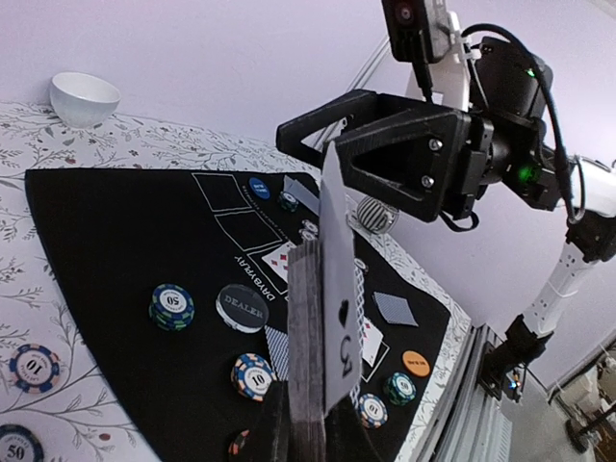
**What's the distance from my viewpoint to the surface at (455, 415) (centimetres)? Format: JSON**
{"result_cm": 40}

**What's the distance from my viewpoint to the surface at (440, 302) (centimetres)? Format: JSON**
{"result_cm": 64}

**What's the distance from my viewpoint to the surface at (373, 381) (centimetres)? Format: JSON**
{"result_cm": 37}

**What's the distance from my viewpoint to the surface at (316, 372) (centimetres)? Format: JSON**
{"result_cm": 8}

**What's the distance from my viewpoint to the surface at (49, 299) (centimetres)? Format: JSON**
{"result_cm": 21}

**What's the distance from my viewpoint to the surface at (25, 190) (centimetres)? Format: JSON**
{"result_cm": 26}

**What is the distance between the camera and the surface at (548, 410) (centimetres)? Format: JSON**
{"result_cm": 57}

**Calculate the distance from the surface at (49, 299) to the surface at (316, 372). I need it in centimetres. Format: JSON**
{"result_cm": 26}

